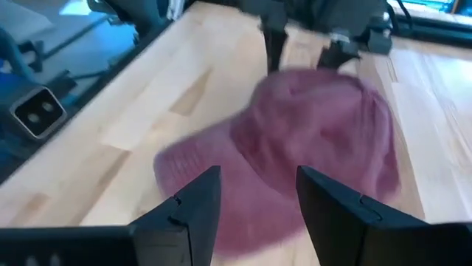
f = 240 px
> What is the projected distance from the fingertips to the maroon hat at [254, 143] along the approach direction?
4.9 in
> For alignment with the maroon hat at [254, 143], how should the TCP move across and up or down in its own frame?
0.1 in right and 1.5 in down
